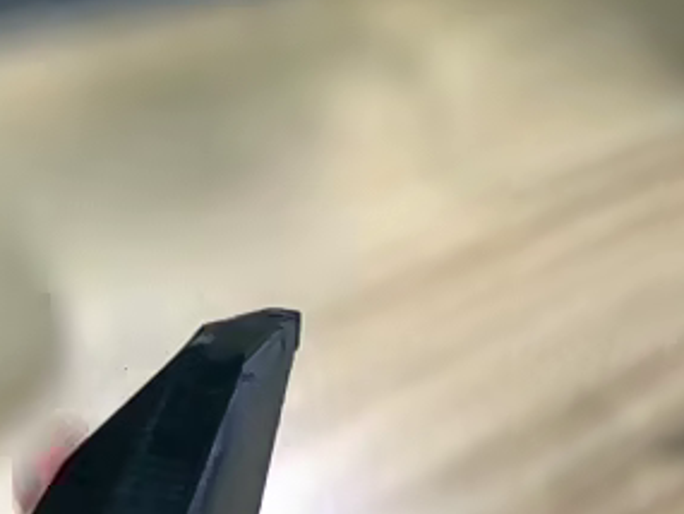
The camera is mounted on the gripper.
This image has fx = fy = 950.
Between point (x=46, y=301) and point (x=598, y=159), the nearer to the camera turns out to be point (x=46, y=301).
The camera is separated from point (x=123, y=111) by 341 millimetres.
Between point (x=512, y=373) and point (x=128, y=474), the lens is nearest to point (x=128, y=474).
In this image, the depth of point (x=438, y=164) is roughly 343 millimetres.
Measured from the camera, point (x=258, y=186) is 332 millimetres away.
The segment joining point (x=46, y=301) and point (x=598, y=159) has a length of 196 millimetres.
